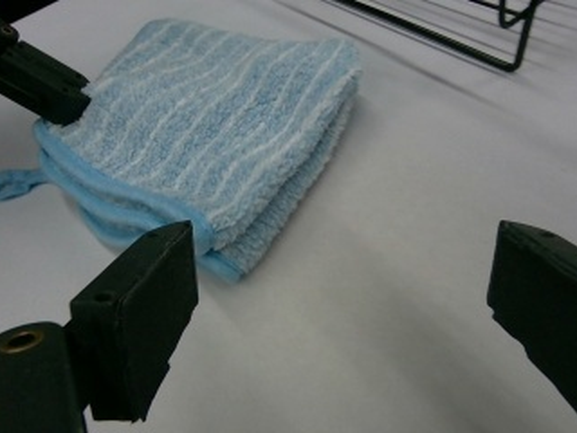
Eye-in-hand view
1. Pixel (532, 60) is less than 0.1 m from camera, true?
no
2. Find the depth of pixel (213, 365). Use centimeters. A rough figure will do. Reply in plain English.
In camera coordinates, pixel (213, 365) has a depth of 16 cm.
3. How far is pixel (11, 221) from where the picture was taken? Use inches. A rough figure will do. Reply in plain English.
Pixel (11, 221) has a depth from the camera of 9 in.
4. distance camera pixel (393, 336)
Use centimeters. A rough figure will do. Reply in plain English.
The estimated depth of pixel (393, 336) from the camera is 14 cm.
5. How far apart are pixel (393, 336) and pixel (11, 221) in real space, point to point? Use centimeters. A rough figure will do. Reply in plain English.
The real-world distance between pixel (393, 336) and pixel (11, 221) is approximately 23 cm.
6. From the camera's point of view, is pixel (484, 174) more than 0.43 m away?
no
